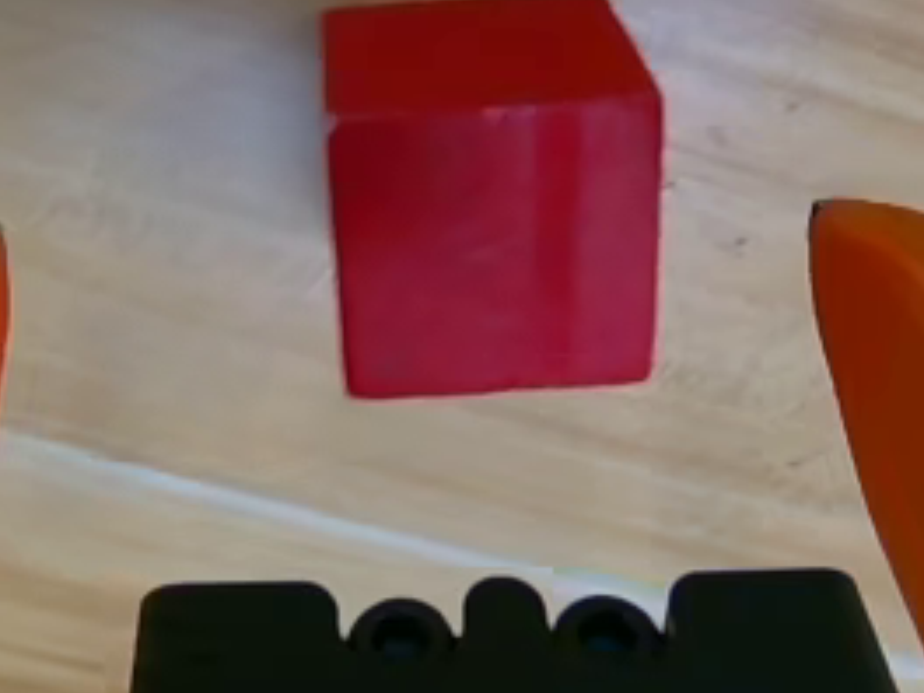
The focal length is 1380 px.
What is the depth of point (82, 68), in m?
0.199
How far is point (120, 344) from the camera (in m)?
0.220
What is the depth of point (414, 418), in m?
0.227
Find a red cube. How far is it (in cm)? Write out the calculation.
Location: (495, 124)
Opposite edges: (330, 201), (659, 187)
Span in pixels = sqrt((659 - 330)^2 + (201 - 187)^2) = 329 px
Real span: about 3.9 cm
Distance = focal length * real span / span in pixels = 1380 * 3.9 / 329 = 16.4 cm
